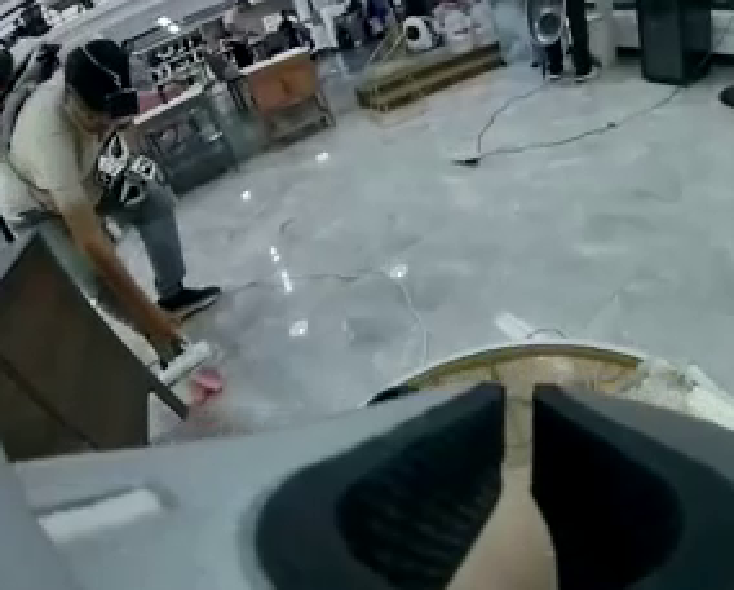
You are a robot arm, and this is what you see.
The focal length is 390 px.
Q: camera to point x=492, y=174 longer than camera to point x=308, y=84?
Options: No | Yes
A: No
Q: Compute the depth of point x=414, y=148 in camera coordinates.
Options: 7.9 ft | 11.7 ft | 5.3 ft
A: 7.9 ft
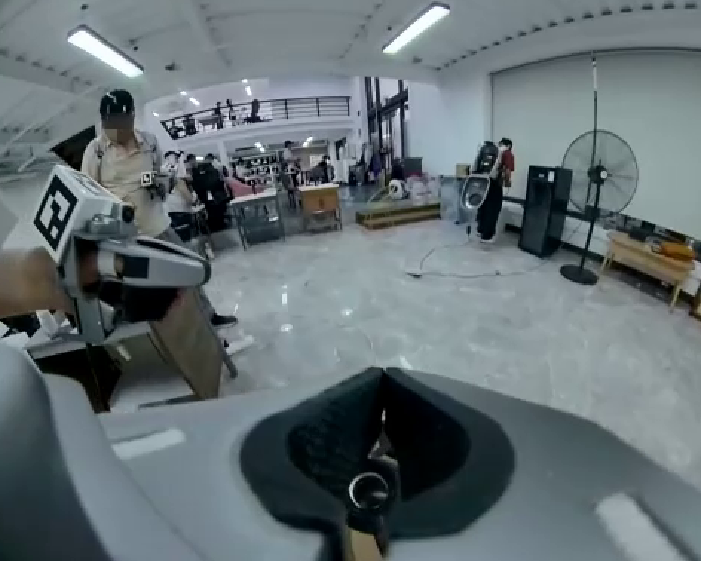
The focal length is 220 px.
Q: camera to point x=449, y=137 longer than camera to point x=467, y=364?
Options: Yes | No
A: Yes
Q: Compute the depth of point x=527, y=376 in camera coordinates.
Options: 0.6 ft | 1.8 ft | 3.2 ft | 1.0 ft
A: 3.2 ft
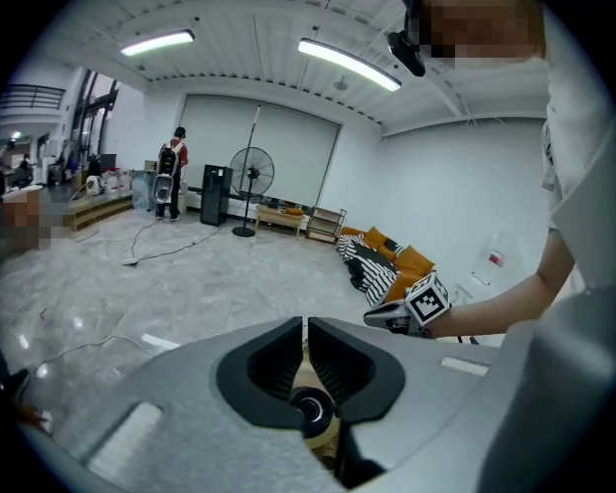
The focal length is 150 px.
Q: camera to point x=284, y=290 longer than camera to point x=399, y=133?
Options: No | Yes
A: No
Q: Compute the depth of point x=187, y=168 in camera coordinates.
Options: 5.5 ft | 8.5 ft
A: 8.5 ft
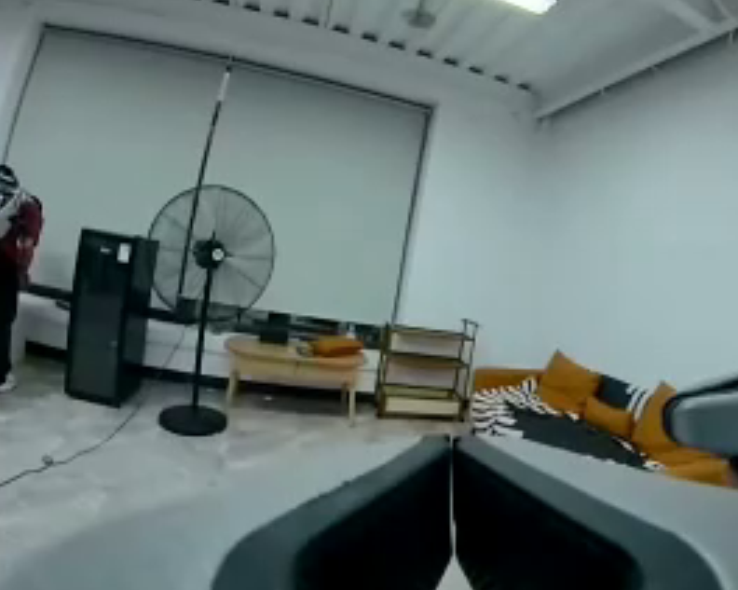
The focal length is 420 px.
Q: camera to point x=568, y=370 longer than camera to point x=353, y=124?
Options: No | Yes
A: No
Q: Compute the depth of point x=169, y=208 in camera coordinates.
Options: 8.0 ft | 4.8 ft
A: 8.0 ft
